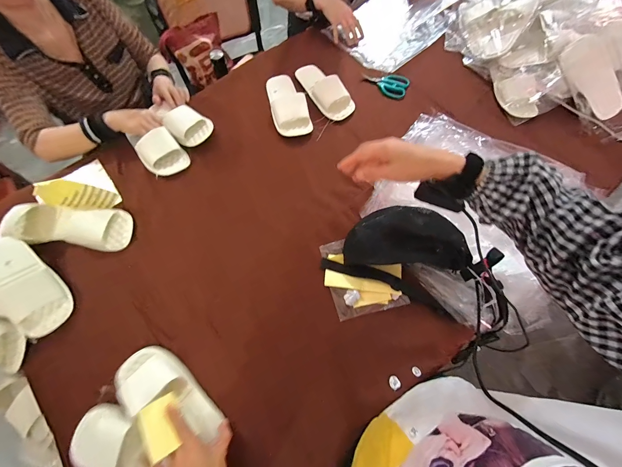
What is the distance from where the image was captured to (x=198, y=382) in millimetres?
525

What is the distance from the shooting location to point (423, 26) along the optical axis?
0.916 m

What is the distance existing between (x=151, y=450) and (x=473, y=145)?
0.878 metres

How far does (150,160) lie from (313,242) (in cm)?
47.6

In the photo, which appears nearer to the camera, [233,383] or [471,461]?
[471,461]

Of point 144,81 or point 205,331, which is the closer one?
point 205,331

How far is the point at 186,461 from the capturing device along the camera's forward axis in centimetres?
43.2

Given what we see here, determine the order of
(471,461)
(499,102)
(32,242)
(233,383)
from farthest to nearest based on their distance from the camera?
(499,102) > (32,242) > (233,383) > (471,461)

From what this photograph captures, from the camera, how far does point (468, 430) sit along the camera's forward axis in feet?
1.011

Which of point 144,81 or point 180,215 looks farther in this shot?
point 144,81

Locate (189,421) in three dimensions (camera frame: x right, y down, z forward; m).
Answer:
(-0.213, 0.330, 0.469)

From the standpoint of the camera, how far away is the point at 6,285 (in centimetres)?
54.1

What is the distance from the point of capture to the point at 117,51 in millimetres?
816

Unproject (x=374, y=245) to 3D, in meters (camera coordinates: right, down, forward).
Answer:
(0.148, 0.027, 0.618)

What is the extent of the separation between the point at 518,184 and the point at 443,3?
928 mm

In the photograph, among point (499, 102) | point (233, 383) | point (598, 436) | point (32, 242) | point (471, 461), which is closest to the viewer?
point (598, 436)

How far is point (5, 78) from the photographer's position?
2.102ft

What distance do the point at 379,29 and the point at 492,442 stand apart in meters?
1.096

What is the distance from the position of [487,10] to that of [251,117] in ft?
2.641

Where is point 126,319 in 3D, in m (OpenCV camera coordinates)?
(-0.400, 0.186, 0.578)

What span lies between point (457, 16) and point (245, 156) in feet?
2.860

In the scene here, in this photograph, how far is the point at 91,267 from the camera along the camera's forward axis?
1.998 ft

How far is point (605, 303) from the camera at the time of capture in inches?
9.72
